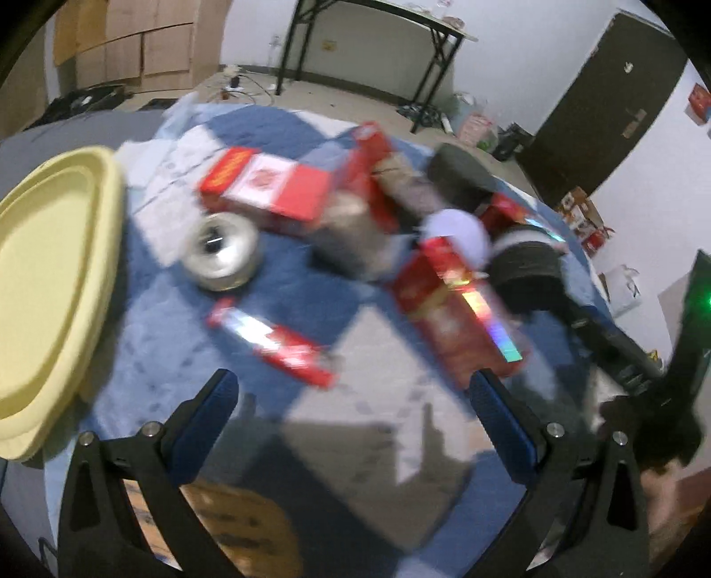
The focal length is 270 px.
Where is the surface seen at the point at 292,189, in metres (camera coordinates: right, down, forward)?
(-0.044, -0.072, 0.184)

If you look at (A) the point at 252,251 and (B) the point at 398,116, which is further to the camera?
(B) the point at 398,116

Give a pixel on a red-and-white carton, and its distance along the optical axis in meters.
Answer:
[267, 189], 0.177 meters

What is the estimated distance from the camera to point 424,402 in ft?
0.55

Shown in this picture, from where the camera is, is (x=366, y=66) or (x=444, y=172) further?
(x=366, y=66)

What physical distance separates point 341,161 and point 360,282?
13.1cm

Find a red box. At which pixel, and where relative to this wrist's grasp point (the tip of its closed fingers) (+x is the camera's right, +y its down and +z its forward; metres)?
(458, 311), offset (0.060, -0.023, 0.020)

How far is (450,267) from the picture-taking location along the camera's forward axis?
0.15 meters

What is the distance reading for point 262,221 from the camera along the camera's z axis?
0.599 feet

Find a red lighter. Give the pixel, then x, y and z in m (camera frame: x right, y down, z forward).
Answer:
(271, 343), at (-0.048, 0.031, 0.155)

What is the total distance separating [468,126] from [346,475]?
218.7 centimetres

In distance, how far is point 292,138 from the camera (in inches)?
9.58

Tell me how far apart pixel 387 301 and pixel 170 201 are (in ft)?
0.63

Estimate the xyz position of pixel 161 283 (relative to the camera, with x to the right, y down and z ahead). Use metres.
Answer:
(-0.131, -0.005, 0.153)

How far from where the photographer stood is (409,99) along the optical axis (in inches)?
68.05

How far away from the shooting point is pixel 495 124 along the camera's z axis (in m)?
1.66

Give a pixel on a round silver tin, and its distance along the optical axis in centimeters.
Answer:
(220, 251), 14.8 centimeters

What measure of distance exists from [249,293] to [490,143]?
227.4 centimetres

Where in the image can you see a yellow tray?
(49, 276)

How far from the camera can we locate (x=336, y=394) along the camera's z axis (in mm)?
158

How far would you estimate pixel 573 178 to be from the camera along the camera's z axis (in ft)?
4.62

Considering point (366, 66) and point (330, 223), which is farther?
point (366, 66)
